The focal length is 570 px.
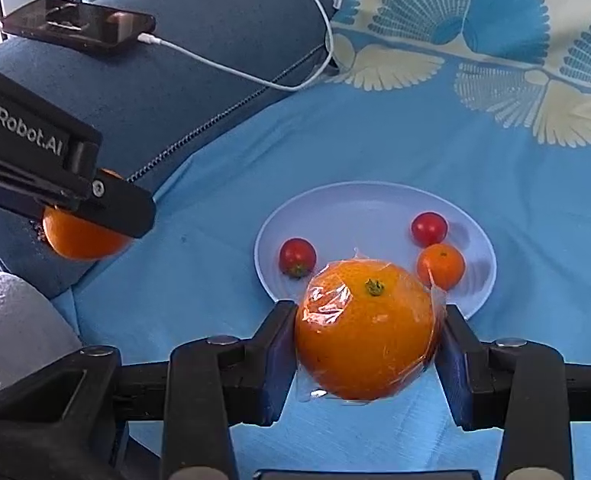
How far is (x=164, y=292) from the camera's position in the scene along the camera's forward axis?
0.460 m

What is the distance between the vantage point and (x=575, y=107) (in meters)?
0.657

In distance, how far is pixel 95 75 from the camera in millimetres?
474

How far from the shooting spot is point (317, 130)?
2.160 feet

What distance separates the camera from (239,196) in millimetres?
561

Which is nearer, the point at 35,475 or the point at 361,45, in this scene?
the point at 35,475

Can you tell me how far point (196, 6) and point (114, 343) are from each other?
37.8cm

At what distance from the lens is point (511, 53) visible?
0.728 meters

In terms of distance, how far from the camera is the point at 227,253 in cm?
49.4

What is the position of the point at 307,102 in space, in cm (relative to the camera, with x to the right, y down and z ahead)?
(1.3, -17.3, 71.0)

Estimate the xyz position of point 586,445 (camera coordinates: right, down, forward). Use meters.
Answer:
(0.176, 0.134, 0.309)

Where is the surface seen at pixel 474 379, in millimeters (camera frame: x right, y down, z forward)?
(30, 24, 92)

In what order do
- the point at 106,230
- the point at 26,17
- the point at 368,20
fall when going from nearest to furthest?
the point at 106,230, the point at 26,17, the point at 368,20

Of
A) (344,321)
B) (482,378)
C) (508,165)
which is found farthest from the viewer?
(508,165)

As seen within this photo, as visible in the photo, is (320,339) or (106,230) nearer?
(320,339)

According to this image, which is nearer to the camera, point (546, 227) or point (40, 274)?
point (40, 274)

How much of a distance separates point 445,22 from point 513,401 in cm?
78.1

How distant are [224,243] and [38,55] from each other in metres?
0.243

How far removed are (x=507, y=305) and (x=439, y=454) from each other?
14.8 cm

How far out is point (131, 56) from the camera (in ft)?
1.638

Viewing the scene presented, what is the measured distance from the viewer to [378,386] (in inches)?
4.60

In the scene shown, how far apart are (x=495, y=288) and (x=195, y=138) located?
0.341m

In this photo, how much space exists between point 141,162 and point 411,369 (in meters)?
0.459
